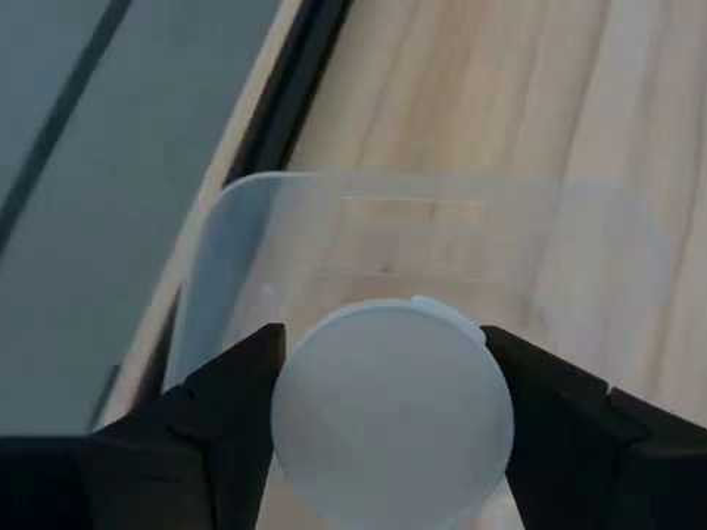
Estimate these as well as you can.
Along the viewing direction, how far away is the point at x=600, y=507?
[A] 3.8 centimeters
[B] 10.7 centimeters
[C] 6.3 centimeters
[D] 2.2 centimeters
C
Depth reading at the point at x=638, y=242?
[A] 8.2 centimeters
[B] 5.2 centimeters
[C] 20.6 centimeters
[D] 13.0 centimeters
C
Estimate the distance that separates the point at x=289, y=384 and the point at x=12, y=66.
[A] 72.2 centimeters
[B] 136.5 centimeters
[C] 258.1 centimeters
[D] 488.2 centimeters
B
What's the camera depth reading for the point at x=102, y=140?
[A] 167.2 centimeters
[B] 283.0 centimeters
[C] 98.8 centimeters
C
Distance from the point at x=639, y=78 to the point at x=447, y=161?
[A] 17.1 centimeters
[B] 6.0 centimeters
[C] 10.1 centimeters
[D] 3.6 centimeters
C
